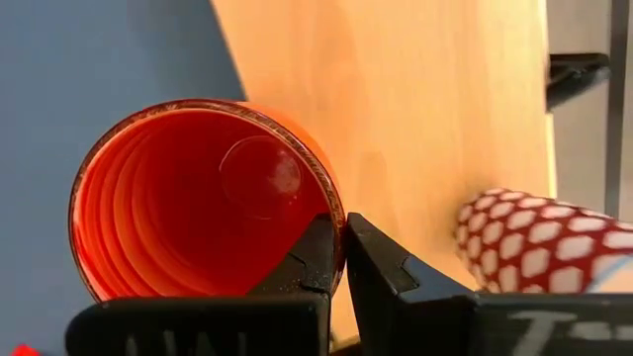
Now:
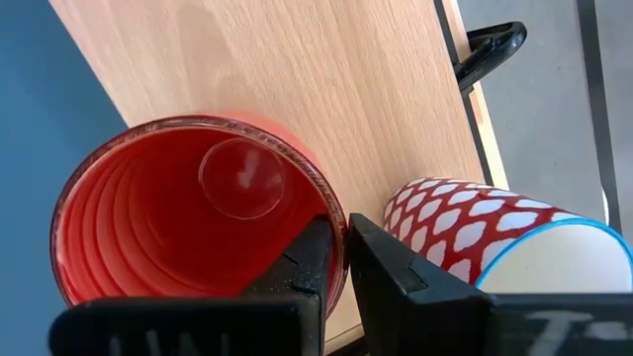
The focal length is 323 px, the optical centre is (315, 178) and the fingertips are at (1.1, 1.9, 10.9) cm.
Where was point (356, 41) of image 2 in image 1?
[466, 59]
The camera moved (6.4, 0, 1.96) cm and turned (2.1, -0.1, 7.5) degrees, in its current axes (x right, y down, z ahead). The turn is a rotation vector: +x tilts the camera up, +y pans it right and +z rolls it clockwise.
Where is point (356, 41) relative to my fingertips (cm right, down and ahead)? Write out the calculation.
Same point in image 1: (466, 59)
Lens distortion: small
Corrected for the turn = (466, 59) rotated by (-2.1, 0.1, -7.5) degrees = (449, 54)
Shift in x = 449 - 356 = 93 px
Pixels from centre = 449 - 315 = 134 px
Depth = (focal length × move right - pixels from centre × move ahead) / shift = (323 × 6.4 - 134 × 1.96) / 93 = (2067.2 - 262.64) / 93 = 1804.56 / 93 = 19.4 cm
Right of the camera = (x - centre x) × depth / focal length = (356 - 315) × 19.4 / 323 = 2.5 cm
Down from the camera = (y - centre y) × depth / focal length = (41 - 178) × 19.4 / 323 = -8.2 cm
Offset = (right, down, depth) - fingertips = (2.5, -8.2, 19.4) - (1.1, 1.9, 10.9) = (1.4, -10.1, 8.5) cm
Between the fingers? no
